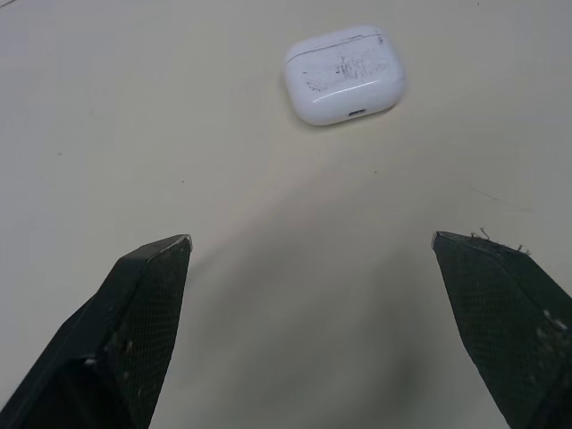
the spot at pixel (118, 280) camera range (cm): 6.7
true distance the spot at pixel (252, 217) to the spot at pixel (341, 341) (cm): 5.6
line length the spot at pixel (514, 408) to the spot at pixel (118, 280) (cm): 8.1
